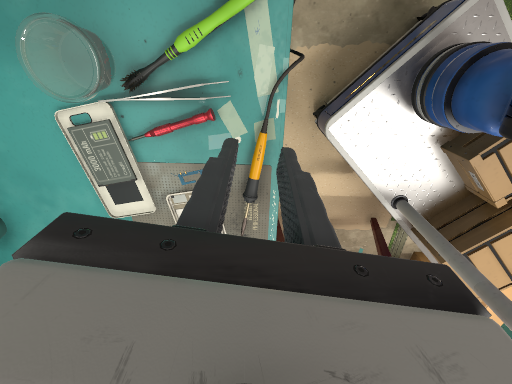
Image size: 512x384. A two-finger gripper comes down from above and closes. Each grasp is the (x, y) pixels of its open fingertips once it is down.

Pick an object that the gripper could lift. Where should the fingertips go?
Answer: [[243, 157], [271, 163]]

